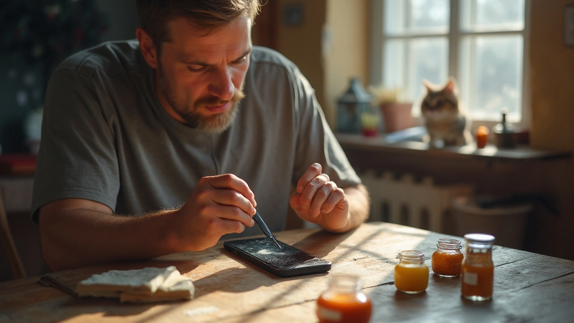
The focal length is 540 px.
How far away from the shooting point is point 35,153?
331cm

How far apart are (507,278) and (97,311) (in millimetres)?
815

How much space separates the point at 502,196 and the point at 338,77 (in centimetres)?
121

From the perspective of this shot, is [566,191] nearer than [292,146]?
No

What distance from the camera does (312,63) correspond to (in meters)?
3.33

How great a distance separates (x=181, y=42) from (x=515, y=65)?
1.88m

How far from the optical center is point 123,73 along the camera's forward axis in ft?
5.40

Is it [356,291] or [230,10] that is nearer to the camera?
[356,291]

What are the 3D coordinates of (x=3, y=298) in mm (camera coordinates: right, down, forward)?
(-541, 262, 1036)

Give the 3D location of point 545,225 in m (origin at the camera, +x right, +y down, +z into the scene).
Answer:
(1.16, 0.29, 2.43)

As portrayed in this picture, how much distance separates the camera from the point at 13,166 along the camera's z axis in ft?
9.57

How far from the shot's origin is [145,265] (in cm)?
122

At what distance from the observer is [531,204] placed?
2445mm

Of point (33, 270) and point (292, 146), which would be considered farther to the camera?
point (33, 270)

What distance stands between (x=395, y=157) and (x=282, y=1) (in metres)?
1.26

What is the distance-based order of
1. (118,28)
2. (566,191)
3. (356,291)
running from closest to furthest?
(356,291) → (566,191) → (118,28)

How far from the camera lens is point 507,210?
2.35 metres

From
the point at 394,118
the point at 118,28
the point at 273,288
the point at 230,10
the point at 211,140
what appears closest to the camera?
the point at 273,288

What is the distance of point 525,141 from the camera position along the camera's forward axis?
2.55 metres

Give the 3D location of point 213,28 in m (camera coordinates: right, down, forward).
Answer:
(-0.19, -0.35, 1.43)

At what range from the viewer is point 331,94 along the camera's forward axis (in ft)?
10.8

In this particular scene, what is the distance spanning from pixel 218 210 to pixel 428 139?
1796 millimetres

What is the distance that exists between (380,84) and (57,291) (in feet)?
8.60
